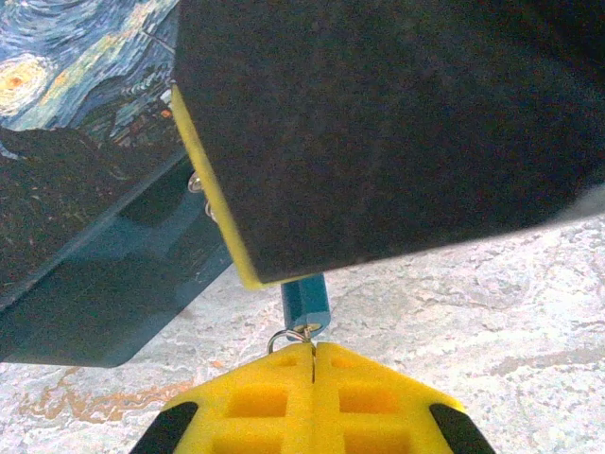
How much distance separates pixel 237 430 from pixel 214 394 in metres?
0.01

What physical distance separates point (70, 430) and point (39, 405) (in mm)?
18

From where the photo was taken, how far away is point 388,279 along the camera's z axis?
0.493ft

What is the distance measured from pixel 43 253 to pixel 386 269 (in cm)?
11.7

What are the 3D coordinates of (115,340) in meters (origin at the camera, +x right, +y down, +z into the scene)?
(-0.066, 0.041, 0.132)

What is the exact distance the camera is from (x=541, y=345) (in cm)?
13.5

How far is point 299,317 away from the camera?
0.10 m

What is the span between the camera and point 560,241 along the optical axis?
14.9 centimetres

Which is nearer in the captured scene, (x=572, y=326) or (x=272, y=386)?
(x=272, y=386)

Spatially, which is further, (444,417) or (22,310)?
(22,310)

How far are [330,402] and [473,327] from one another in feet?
0.32

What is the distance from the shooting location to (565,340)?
0.14 m

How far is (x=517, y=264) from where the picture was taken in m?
0.15

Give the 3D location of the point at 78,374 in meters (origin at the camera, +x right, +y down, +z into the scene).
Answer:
(-0.090, 0.059, 0.148)

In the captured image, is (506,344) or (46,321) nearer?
(46,321)

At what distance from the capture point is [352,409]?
0.239ft

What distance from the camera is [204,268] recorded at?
14.5 centimetres

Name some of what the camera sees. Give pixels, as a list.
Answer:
- wire key ring (295,333)
